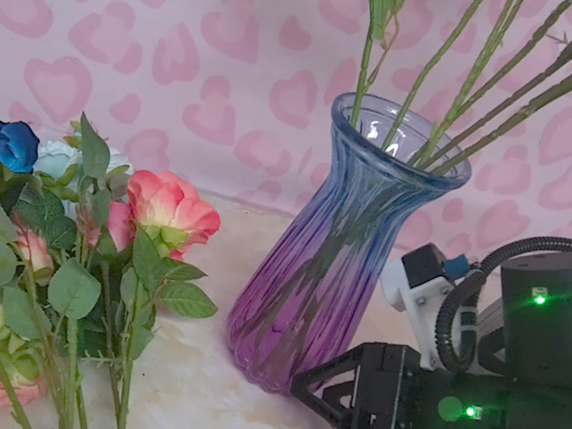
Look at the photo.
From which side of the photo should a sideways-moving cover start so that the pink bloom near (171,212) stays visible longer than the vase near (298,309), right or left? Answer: right
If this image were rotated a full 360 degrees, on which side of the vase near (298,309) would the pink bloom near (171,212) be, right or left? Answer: left
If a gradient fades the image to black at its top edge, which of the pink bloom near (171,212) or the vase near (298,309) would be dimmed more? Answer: the pink bloom
